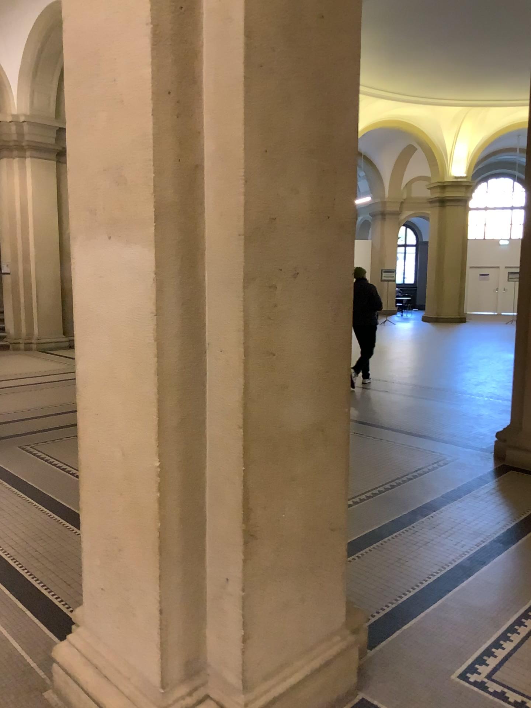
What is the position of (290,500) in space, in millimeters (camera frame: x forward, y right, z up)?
(1962, 87, -516)

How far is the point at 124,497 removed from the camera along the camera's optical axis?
6.51 ft

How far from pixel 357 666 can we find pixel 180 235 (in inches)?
72.2

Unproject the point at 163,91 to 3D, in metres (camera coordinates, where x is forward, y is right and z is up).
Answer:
(1.69, -0.29, 0.73)

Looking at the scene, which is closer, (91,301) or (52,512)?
(91,301)

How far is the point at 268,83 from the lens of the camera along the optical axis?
1.73m

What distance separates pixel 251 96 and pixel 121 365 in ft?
3.04

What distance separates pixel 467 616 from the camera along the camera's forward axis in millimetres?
2783

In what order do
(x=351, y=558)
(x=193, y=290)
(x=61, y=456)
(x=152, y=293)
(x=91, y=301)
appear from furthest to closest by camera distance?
1. (x=61, y=456)
2. (x=351, y=558)
3. (x=91, y=301)
4. (x=193, y=290)
5. (x=152, y=293)

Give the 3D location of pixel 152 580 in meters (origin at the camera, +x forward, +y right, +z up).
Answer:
(1.89, -0.36, -0.75)

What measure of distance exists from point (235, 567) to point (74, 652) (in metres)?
0.84

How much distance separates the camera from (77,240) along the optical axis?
1.95 m

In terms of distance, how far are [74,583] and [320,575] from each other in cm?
154

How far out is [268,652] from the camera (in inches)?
77.4

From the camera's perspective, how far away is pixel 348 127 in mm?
1930

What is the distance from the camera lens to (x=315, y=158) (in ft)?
6.16

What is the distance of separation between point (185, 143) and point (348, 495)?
314 centimetres

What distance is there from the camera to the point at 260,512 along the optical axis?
188 centimetres

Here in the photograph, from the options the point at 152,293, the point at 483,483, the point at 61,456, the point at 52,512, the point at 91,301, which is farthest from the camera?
the point at 61,456

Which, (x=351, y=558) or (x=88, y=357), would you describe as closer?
(x=88, y=357)

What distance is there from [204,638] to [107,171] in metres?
1.56

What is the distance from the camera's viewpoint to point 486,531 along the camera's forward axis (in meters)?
3.72

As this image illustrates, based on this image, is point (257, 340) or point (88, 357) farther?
point (88, 357)
